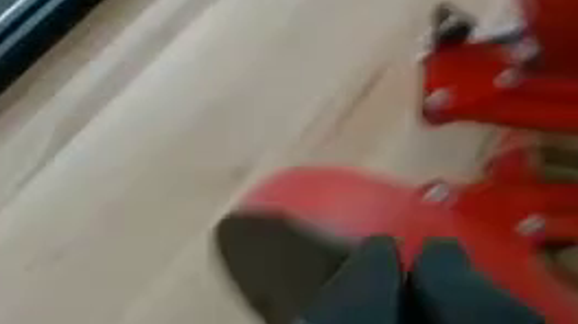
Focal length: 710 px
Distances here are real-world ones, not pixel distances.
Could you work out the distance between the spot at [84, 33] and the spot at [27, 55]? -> About 3.3 centimeters.
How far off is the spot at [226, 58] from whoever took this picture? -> I'd say 38.8 centimeters.
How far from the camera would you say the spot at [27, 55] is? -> That's 39.8 centimeters.
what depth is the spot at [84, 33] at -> About 40.9 centimeters.
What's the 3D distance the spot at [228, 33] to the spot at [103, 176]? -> About 10.4 centimeters apart.
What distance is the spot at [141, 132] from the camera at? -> It's 37.2 centimeters away.
